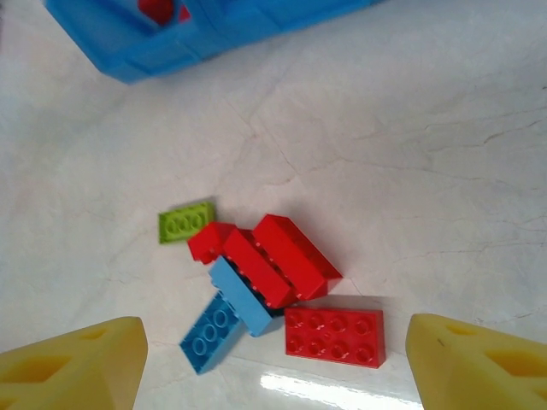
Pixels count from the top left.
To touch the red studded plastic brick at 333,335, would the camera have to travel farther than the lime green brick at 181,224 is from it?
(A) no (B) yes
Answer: (A) no
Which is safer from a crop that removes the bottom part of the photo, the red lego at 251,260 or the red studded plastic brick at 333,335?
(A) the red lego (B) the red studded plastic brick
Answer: (A) the red lego
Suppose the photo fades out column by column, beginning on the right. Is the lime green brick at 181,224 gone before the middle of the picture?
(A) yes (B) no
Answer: (B) no
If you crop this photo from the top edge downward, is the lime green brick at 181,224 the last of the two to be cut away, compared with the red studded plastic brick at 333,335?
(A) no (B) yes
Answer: (A) no
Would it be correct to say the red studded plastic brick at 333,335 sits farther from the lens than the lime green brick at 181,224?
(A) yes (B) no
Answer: (B) no
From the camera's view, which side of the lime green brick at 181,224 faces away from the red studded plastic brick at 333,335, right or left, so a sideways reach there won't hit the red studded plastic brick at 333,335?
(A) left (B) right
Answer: (A) left
